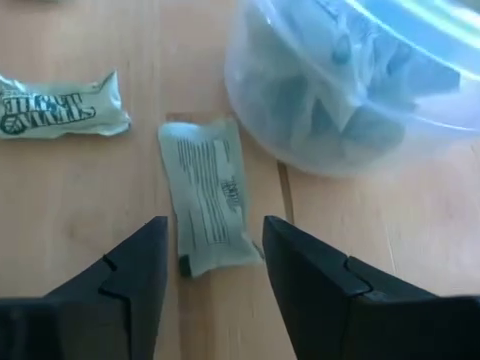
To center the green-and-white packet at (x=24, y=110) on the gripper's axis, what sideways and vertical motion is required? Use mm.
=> Shift 70 mm to the left and 38 mm up.
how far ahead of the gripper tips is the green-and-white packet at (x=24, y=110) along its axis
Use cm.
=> About 2.0 cm along the axis.
